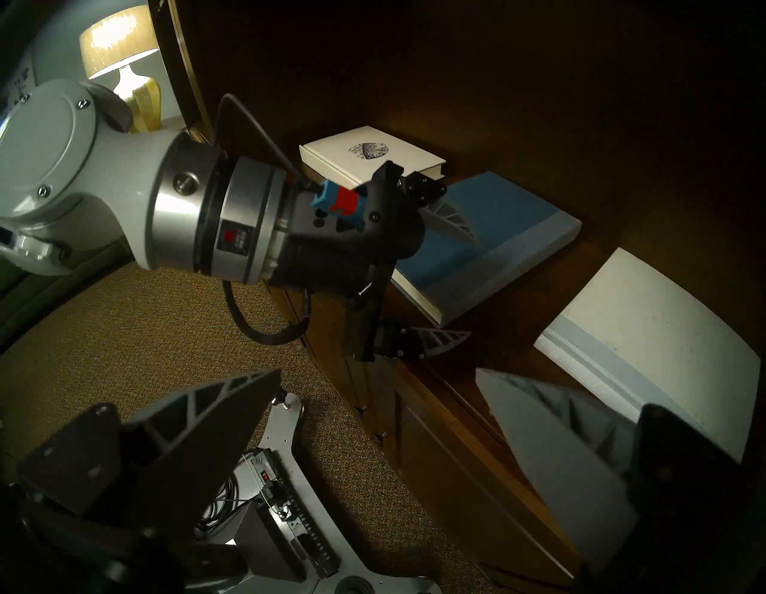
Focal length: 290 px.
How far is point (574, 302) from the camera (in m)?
0.273
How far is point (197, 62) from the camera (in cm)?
37.3
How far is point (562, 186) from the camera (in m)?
0.349
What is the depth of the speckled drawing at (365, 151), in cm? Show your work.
Real size ~ 7.0 cm
Edge pixels: (349, 151), (388, 151)
Apparent size = 388 - 349 = 39 px
Distance from the camera = focal length * real size / apparent size = 290 * 7.0 / 39 = 52.1 cm
